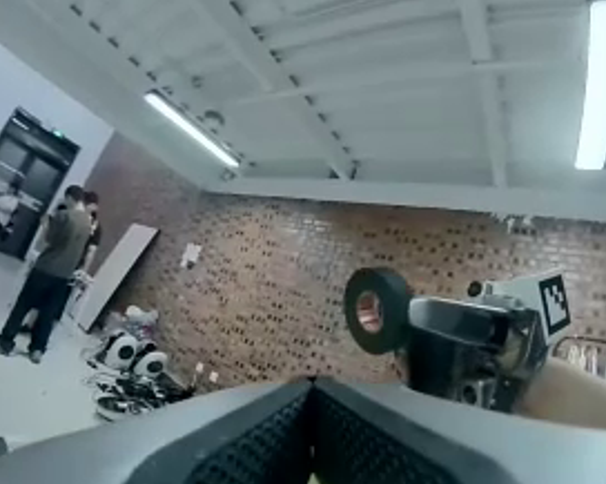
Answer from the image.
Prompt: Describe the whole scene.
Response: The view is tilted and shows a large indoor room with a brick wall and a white ceiling with bright strip lights. A dark roll with a copper-coloured centre is near a metallic device on the right, and people are standing on the left. Dark gripper fingers are visible along the bottom edge.

Prompt: In terms of distance to the camera, which is greater: pixel (226, 7) or pixel (110, 378)?
Response: pixel (110, 378)

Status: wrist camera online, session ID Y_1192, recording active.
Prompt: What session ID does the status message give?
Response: The session ID is Y_1192.

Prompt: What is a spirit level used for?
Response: A spirit level is used to check whether a surface is perfectly horizontal or vertical.

Prompt: Depth estimate for the roll at (377, 311), please. No need to be exact. Spell it out.
Response: twenty-nine centimetres

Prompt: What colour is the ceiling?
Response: The ceiling is white.

Prompt: What is the depth value of pixel (582, 192)? No need to be exact. Spell it out.
Response: two hundred eighteen centimetres

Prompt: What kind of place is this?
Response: An indoor room with brick walls

Prompt: Need depth of pixel (353, 199) from the camera. No need to be exact. Spell it out.
Response: three hundred thirty-five centimetres

